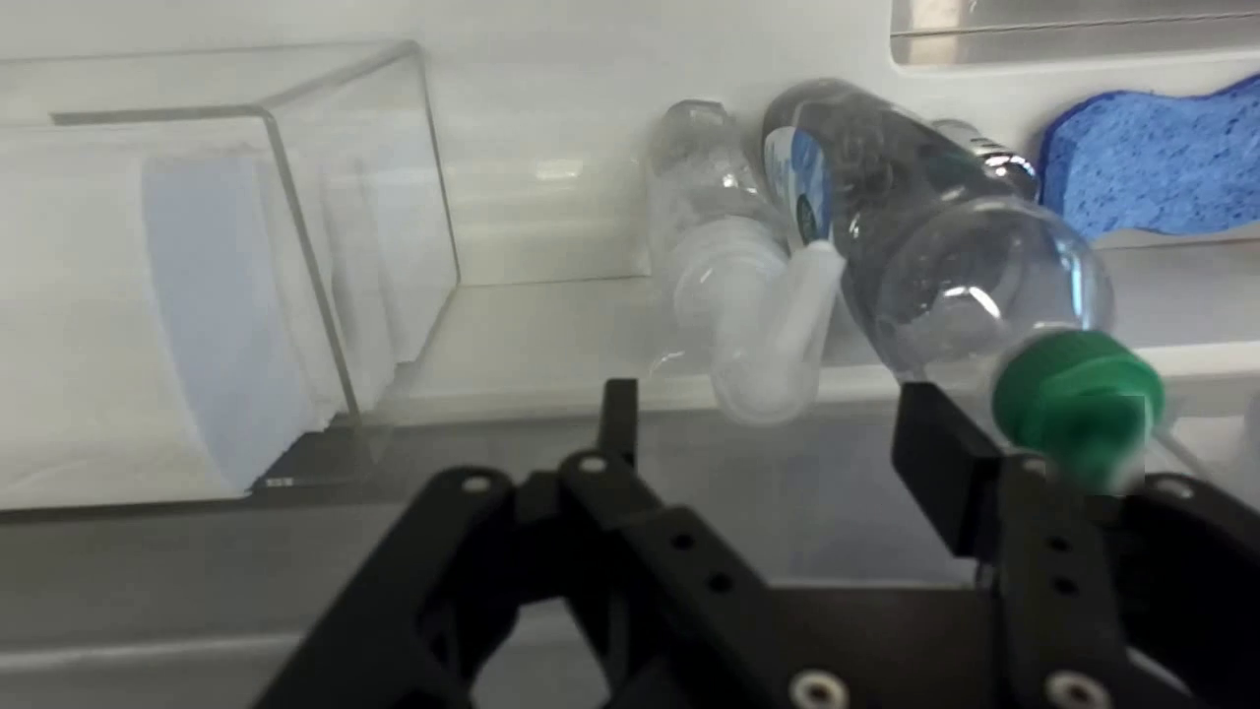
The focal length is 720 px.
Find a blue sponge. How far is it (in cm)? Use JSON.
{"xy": [1148, 156], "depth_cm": 32.5}
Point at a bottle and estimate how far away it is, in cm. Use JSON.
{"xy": [973, 282], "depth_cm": 17.0}
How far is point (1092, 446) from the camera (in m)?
0.143
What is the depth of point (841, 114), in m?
0.254
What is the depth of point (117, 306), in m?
0.149
